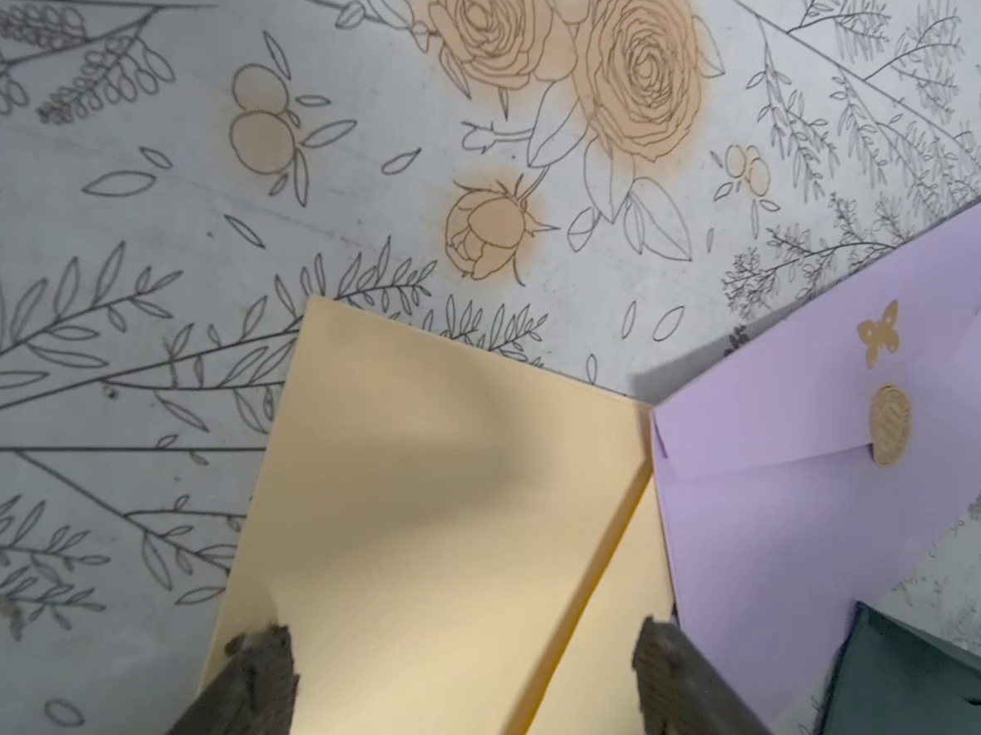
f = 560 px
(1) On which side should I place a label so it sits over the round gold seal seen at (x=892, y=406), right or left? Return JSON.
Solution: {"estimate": "right"}
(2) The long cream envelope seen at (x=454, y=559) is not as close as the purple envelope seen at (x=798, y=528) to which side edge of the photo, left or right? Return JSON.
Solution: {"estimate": "right"}
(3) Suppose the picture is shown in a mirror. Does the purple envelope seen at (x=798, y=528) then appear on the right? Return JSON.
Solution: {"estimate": "no"}
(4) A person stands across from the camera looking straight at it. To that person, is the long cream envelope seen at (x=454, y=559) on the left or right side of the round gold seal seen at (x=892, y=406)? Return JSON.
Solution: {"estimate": "right"}
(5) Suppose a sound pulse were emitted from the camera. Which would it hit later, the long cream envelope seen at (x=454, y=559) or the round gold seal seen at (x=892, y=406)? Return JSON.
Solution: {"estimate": "the round gold seal"}
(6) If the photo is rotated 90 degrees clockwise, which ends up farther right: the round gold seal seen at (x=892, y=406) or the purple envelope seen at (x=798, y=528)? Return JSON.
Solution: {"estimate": "the round gold seal"}
